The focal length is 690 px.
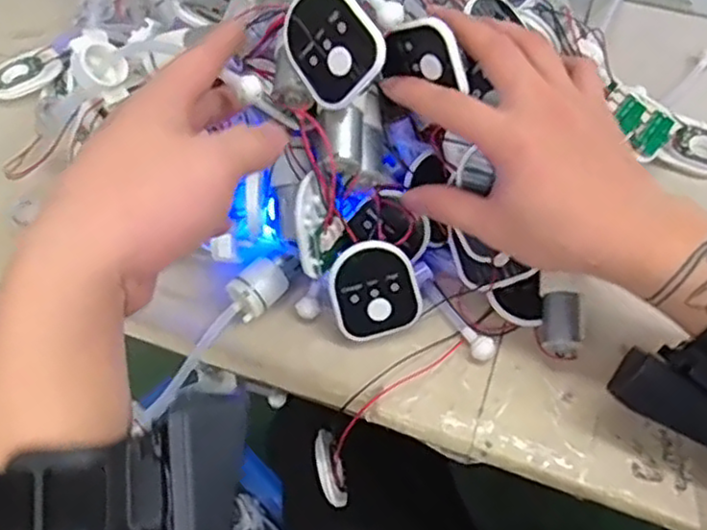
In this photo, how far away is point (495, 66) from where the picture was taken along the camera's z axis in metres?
0.355

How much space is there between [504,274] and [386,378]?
9.3 cm

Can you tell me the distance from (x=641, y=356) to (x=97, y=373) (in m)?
0.266

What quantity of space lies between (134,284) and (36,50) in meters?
0.380

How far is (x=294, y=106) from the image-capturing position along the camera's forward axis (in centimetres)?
37.1

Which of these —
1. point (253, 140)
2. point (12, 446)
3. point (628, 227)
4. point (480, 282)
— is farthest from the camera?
point (480, 282)

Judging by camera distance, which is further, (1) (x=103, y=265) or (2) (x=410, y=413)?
(2) (x=410, y=413)

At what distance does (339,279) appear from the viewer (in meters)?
0.387

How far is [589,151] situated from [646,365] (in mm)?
112

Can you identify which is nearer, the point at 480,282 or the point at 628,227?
the point at 628,227

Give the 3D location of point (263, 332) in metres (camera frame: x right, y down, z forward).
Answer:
(-0.054, 0.040, 0.408)

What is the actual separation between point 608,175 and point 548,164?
0.030 meters

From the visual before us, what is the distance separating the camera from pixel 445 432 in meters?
0.382

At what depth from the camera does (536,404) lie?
1.268 feet

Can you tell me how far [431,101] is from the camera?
1.176 ft

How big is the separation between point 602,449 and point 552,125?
17.9cm

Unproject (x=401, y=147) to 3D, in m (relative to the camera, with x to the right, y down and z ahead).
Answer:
(0.029, -0.071, 0.415)

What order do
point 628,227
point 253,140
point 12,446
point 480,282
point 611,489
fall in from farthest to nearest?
point 480,282, point 611,489, point 628,227, point 253,140, point 12,446

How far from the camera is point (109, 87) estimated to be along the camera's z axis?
0.395 m

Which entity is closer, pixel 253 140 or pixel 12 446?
pixel 12 446

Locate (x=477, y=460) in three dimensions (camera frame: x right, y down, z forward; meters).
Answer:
(0.068, 0.107, 0.376)

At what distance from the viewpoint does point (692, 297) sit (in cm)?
32.2

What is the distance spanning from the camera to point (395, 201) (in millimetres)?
407
